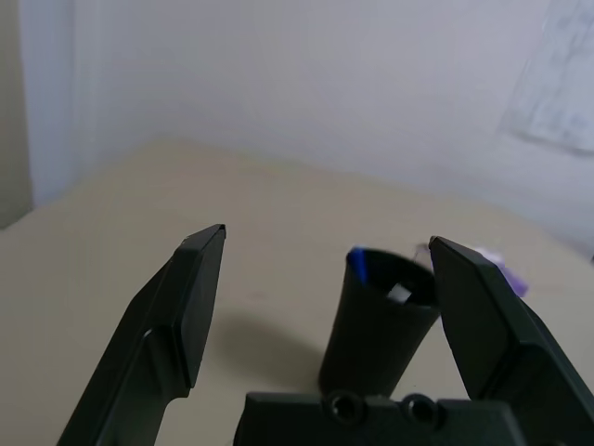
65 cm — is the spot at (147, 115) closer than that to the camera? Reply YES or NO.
NO.

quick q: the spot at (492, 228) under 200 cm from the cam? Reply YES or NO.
YES.

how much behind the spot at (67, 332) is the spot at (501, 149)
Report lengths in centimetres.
~120.1 cm.

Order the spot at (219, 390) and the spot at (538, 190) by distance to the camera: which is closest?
The spot at (219, 390).

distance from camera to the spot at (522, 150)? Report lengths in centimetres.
~152.1 cm.

